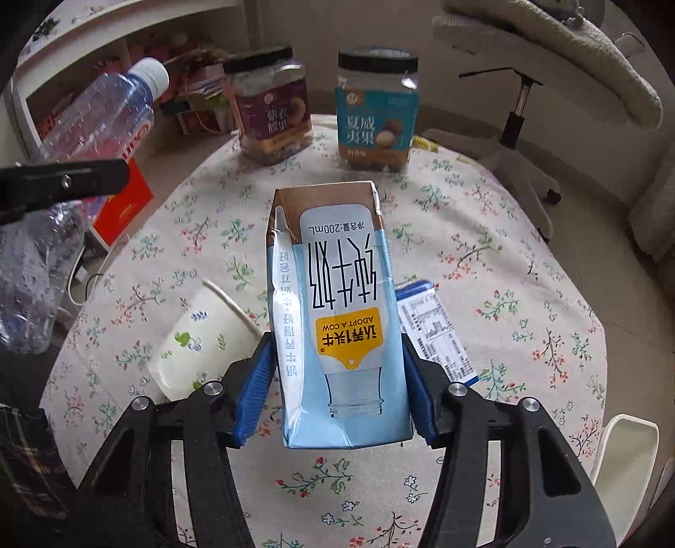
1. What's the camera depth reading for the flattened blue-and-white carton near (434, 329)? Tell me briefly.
Depth: 7.4 inches.
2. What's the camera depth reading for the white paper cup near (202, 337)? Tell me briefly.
Depth: 6.0 inches.
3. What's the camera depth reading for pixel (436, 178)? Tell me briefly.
Depth: 12.2 inches.
